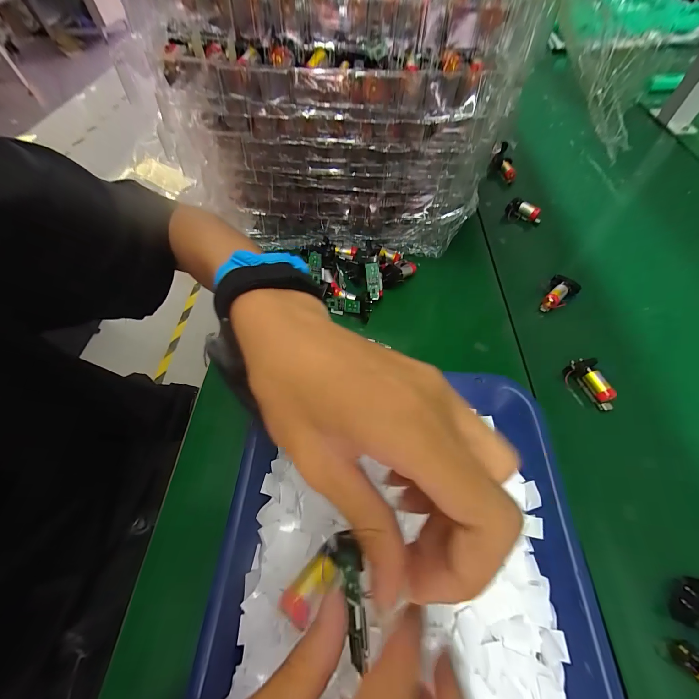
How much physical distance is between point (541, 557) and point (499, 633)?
5.9 cm

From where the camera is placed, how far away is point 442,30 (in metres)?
0.273

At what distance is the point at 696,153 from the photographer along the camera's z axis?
0.578 m

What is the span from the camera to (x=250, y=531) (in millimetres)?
229

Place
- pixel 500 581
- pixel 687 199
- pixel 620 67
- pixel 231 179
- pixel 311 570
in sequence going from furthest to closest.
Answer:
pixel 620 67 > pixel 687 199 > pixel 231 179 > pixel 500 581 > pixel 311 570

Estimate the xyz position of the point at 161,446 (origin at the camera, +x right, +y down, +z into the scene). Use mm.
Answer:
(-202, 104, 330)

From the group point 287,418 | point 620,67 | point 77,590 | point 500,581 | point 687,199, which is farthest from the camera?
point 620,67

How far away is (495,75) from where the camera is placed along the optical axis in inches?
9.03

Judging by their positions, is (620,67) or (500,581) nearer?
(500,581)

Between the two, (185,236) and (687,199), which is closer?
(185,236)

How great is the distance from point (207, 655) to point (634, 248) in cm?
100.8

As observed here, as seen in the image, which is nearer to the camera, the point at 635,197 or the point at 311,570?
the point at 311,570

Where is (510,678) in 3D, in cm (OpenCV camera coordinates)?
(10.3, 21.0, 19.6)

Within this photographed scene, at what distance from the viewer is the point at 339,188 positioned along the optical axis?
0.347m

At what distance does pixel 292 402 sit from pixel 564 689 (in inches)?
10.14

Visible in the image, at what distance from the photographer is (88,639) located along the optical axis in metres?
0.264

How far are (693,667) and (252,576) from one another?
0.984ft

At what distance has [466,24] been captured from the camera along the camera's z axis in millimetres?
275

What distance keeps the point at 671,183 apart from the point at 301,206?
768 millimetres

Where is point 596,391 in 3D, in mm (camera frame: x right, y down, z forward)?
(245, 42, 306)

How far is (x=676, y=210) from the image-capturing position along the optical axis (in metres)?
0.644

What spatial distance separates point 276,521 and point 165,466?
16.4cm

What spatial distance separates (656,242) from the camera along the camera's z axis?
69.9 cm
